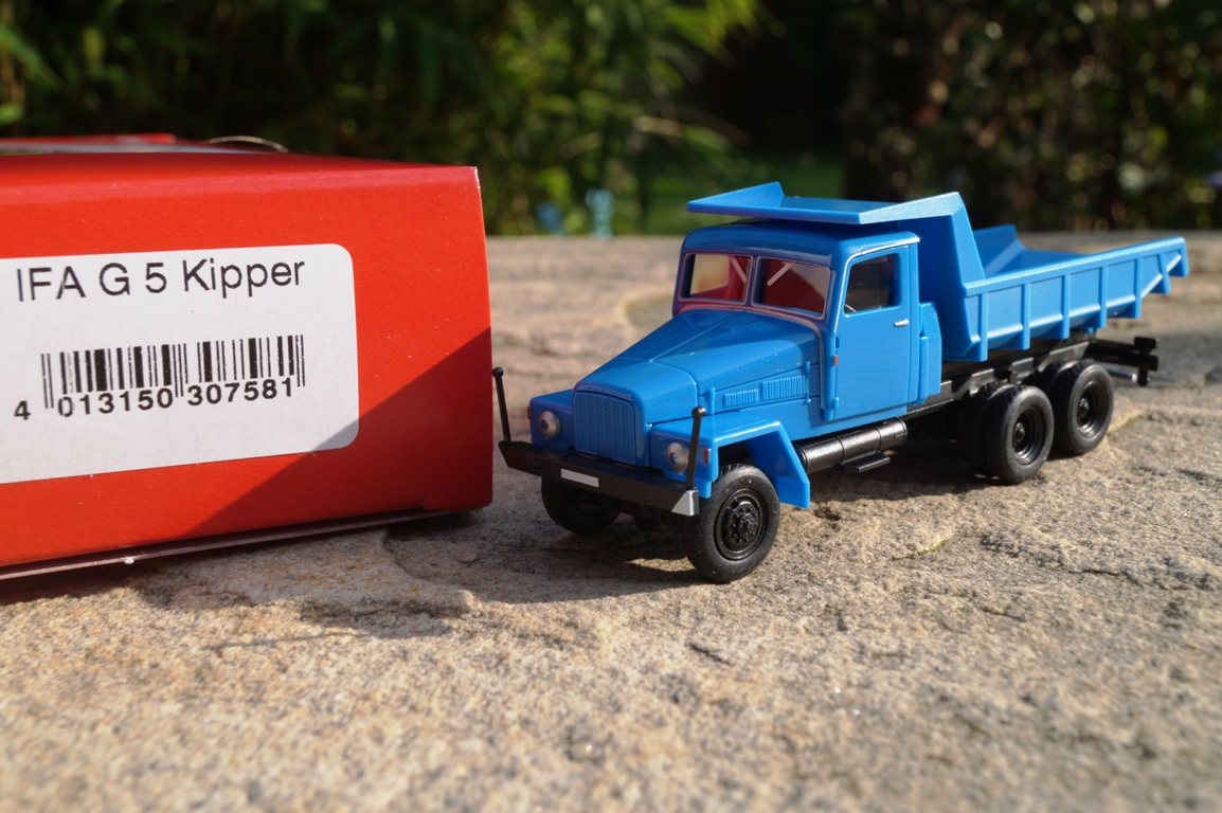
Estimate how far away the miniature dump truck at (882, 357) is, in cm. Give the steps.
Edges: (516, 466), (1185, 239)
Actual span: about 8.0 cm
Span in pixels = sqrt((1185 - 516)^2 + (466 - 239)^2) = 706 px
Focal length: about 1530 px
Distance = focal length * actual span / span in pixels = 1530 * 8.0 / 706 = 17.3 cm
